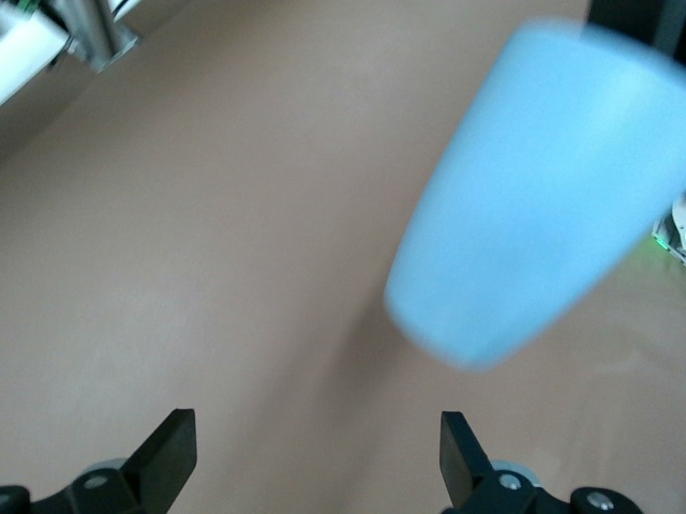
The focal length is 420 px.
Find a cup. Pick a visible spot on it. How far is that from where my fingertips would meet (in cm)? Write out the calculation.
Where the fingertips would meet: pixel (320, 418), depth ≈ 16.4 cm
Cup: pixel (535, 193), depth ≈ 18.3 cm
Forward = object depth - fingertip depth = 18.3 - 16.4 = 1.9 cm
Right of the fingertips ≈ 9.4 cm
Down from the fingertips ≈ -9.3 cm
Total distance = sqrt(forward^2 + right^2 + down^2) = sqrt(1.9^2 + 9.4^2 + (-9.3)^2) = 13.4 cm
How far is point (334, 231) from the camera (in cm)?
59.9
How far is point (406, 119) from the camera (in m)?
0.675
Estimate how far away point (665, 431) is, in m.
0.720
